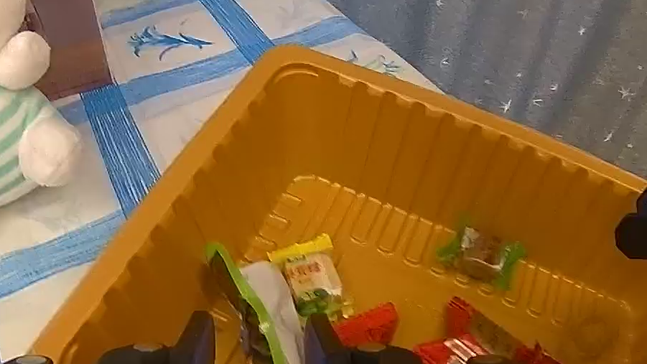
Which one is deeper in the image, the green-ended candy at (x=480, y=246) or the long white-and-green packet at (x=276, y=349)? The green-ended candy.
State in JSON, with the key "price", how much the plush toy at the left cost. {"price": "can't tell from the photo"}
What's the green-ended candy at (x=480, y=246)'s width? 0.025 m.
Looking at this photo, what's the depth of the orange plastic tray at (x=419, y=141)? 0.265 m.
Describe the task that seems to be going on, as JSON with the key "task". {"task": "picking up or placing small wrapped snacks in a bin with a gripper"}
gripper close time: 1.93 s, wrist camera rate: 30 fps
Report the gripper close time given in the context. The gripper close time is 1.93 s.
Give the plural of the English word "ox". Oxen
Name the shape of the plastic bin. Rectangular with rounded corners
